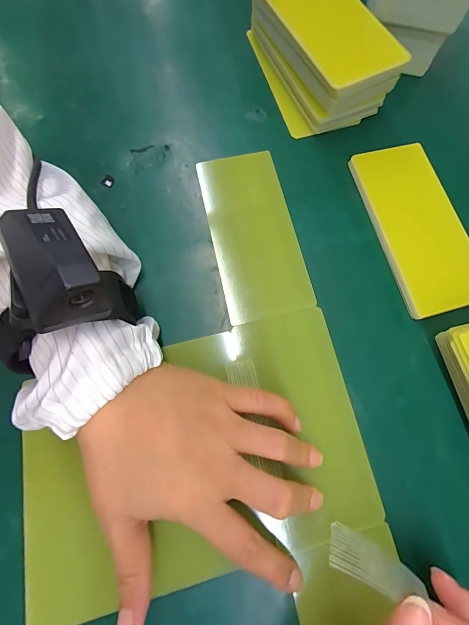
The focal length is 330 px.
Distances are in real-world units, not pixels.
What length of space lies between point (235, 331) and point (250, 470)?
0.087m

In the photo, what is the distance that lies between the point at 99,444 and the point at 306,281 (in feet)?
0.539

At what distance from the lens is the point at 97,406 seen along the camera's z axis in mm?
191

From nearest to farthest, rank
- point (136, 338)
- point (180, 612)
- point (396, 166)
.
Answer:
point (136, 338) → point (180, 612) → point (396, 166)

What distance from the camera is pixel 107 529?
0.207 meters

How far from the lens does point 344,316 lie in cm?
25.1

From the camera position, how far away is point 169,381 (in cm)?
21.3

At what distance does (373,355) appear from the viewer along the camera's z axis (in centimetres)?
24.6

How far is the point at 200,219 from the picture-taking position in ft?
0.875

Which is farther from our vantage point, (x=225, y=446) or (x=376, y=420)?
(x=376, y=420)

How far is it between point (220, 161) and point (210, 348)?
6.14 inches

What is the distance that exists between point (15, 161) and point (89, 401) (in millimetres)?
151

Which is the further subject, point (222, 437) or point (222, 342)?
point (222, 342)

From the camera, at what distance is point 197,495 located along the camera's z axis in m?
0.204

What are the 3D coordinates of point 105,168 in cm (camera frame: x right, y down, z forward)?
(-10.8, -12.5, 27.4)

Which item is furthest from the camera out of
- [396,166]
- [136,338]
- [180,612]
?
[396,166]

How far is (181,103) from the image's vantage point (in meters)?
0.285

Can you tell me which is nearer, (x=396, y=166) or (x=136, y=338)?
(x=136, y=338)

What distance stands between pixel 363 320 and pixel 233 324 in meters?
0.097

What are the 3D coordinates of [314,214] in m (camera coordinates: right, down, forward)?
(0.068, -0.085, 0.265)

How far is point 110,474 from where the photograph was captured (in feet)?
0.655

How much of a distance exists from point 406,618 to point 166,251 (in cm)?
24.2

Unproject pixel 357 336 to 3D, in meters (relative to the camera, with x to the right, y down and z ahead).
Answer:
(0.092, 0.014, 0.249)
